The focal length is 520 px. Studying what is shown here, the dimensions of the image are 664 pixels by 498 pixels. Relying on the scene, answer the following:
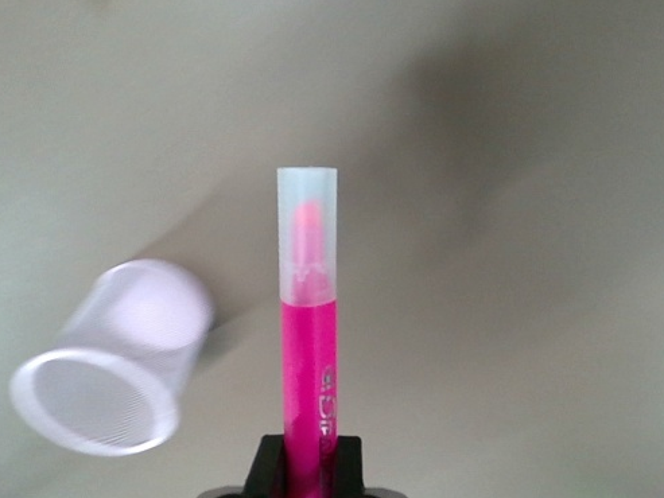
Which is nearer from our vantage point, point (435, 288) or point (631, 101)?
point (631, 101)

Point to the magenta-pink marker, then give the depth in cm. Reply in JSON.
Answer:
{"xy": [309, 346], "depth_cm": 13.5}

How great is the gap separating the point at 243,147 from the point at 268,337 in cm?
15.0

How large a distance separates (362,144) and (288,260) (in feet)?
0.597

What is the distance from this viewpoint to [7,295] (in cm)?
38.8

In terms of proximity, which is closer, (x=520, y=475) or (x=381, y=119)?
(x=381, y=119)

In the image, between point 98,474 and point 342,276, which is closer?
point 342,276

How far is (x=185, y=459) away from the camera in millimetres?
485

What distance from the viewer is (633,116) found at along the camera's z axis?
0.921 feet

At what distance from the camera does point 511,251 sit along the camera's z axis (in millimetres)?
333

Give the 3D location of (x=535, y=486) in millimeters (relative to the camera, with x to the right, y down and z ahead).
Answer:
(188, 219, 467)

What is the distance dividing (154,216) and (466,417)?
28.9 centimetres

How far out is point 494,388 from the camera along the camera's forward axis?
401mm

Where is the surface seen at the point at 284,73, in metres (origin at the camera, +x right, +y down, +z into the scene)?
(-0.025, -0.094, 0.285)

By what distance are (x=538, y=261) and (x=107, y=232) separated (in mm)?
284

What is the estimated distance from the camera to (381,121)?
0.966 feet

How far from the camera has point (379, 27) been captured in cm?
26.8

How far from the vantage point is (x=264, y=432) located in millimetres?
453
